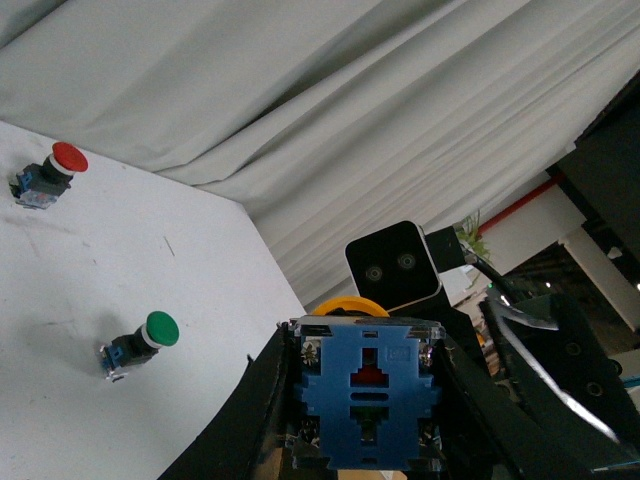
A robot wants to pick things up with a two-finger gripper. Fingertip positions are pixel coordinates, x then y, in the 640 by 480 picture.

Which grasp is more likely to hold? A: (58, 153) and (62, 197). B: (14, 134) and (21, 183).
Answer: A

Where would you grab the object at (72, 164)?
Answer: [[14, 158], [88, 186]]

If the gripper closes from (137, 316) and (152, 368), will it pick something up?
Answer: Yes

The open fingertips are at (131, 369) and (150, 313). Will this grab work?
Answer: Yes

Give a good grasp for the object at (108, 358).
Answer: [[137, 317], [152, 367]]

